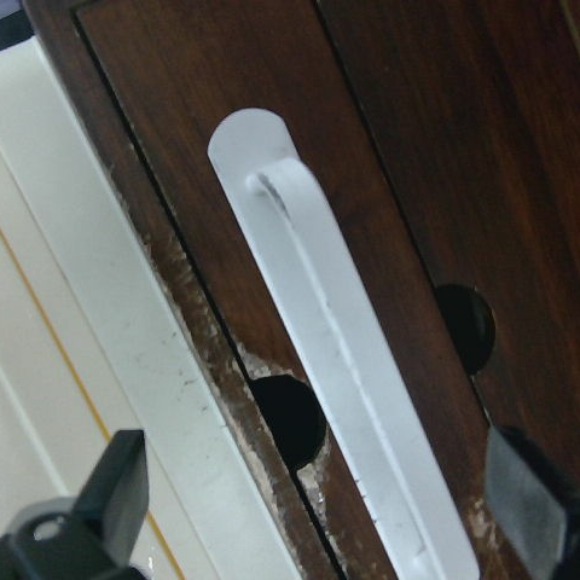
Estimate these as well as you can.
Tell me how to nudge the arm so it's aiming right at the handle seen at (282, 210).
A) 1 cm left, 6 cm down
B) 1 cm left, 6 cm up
B
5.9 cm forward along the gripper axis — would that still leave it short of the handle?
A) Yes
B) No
B
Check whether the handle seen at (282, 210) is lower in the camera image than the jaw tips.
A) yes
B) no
B
